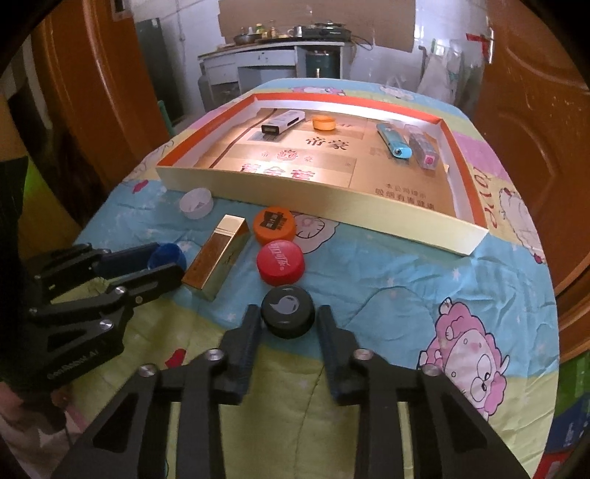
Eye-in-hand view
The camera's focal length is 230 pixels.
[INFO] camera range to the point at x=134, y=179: 24.1 cm
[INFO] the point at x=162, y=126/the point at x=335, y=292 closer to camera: the point at x=335, y=292
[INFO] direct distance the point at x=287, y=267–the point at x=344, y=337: 5.8 cm
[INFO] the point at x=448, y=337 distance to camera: 10.9 cm
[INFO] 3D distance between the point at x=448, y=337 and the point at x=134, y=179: 36.7 cm
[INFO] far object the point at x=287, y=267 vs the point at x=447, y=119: the point at x=447, y=119
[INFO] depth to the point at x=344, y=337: 9.3 cm
